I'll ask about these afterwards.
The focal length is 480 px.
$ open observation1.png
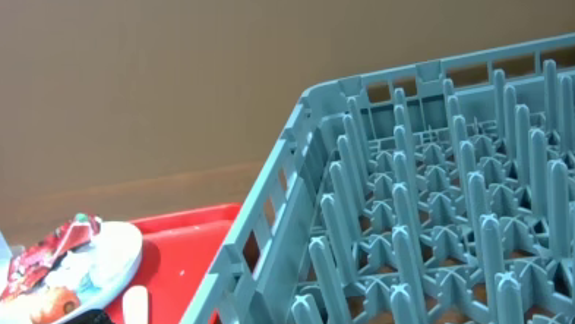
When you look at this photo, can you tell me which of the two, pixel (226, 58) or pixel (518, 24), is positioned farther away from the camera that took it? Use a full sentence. In terms of distance to the camera, between pixel (226, 58) and pixel (518, 24) the larger belongs to pixel (226, 58).
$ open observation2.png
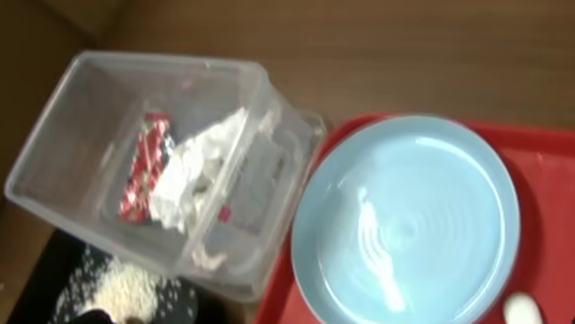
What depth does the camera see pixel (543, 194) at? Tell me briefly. The depth of pixel (543, 194) is 31.9 cm.
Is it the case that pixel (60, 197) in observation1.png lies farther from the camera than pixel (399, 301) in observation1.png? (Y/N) Y
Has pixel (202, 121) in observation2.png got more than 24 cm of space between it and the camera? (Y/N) Y
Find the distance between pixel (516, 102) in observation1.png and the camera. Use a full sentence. From the look of it, pixel (516, 102) in observation1.png is 49.0 cm from the camera.
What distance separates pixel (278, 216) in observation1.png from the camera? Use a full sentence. Seen from the camera, pixel (278, 216) in observation1.png lies at a depth of 39.5 cm.
